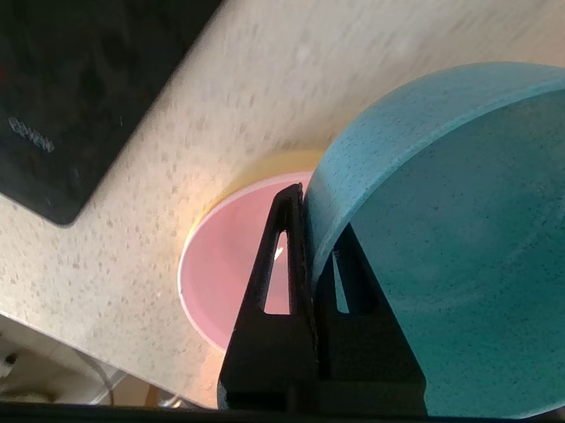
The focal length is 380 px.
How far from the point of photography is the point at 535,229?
0.15 metres

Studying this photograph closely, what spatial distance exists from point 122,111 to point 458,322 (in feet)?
0.59

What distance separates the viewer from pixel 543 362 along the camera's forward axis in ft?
0.47

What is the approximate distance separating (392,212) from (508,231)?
49mm

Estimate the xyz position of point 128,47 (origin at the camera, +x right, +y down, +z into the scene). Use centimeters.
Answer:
(-6.9, -7.4, 16.8)

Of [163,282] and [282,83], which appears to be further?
[163,282]

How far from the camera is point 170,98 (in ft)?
0.61

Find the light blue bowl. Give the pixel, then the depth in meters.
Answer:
(477, 235), 0.162 meters

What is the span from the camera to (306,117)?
0.20 meters

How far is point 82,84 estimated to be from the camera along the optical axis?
6.89 inches

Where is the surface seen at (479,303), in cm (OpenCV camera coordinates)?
(8.3, 3.9, 16.3)

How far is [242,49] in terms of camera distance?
176 millimetres

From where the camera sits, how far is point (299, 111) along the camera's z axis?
193 millimetres

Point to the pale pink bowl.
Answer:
[223,264]

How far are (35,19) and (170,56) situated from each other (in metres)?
0.06

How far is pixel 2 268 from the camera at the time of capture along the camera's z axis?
0.24 metres

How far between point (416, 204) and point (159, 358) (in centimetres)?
22.8

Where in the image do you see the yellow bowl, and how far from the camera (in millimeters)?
[265,164], 207 millimeters

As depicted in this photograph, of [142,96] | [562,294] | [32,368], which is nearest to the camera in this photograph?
[562,294]

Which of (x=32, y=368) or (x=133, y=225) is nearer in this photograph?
(x=133, y=225)
